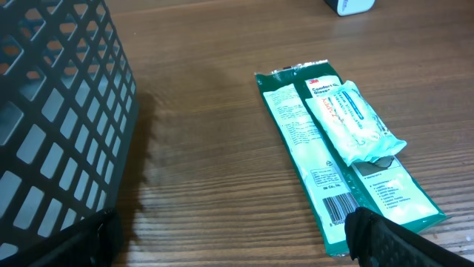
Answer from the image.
Q: The packet at (364, 141) is to the right of the end effector, true? (yes/no)
A: Yes.
Q: Would the packet at (364, 141) remain out ahead of the end effector after it moves 0.11m forward? (yes/no)
A: Yes.
